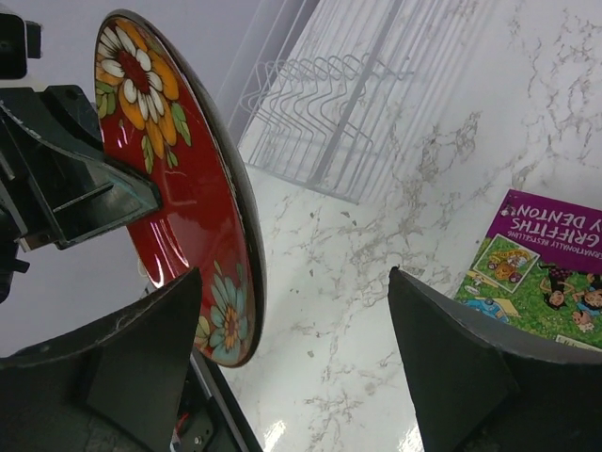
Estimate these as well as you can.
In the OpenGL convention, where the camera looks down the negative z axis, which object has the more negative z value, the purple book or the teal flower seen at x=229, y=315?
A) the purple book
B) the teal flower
A
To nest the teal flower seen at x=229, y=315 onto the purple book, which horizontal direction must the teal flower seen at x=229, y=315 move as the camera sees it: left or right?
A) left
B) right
B
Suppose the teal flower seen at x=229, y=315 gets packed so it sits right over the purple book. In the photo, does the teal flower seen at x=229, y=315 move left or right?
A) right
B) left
A
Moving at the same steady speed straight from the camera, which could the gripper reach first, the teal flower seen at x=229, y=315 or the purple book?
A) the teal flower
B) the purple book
A
